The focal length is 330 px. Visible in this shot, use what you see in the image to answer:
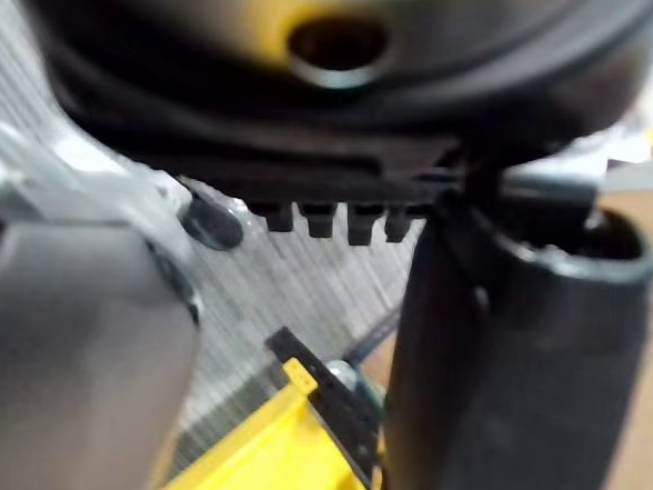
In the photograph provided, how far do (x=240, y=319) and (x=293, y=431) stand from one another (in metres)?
0.26

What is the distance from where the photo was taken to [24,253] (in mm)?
87

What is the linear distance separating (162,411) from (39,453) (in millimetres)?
36

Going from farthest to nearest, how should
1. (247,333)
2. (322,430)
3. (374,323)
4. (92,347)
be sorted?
(374,323) > (247,333) > (322,430) > (92,347)

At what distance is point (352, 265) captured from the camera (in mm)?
756

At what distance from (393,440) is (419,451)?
0.035ft

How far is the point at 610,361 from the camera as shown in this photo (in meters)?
0.04

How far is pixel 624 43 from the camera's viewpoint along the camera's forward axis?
43mm

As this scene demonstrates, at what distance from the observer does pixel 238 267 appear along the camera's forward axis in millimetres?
657

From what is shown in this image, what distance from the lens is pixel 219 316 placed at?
0.65 meters

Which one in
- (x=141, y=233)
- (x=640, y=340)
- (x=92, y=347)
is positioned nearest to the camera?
(x=640, y=340)

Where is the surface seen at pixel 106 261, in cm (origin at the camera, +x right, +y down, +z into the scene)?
(-6.9, 0.6, 10.6)

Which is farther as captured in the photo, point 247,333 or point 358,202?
point 247,333

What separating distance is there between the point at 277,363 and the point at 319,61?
72.4 cm

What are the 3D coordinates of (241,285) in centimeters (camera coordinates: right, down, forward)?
(-16.9, 8.3, 66.2)

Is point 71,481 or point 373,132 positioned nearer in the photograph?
point 373,132

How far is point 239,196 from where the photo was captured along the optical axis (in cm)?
6.9

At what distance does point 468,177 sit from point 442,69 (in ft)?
0.06

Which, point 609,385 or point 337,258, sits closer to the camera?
point 609,385

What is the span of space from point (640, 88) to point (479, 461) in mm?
64

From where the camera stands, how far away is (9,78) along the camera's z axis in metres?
0.50

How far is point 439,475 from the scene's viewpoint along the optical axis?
0.06 m

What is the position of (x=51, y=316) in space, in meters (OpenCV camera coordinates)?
(-0.070, 0.018, 0.086)
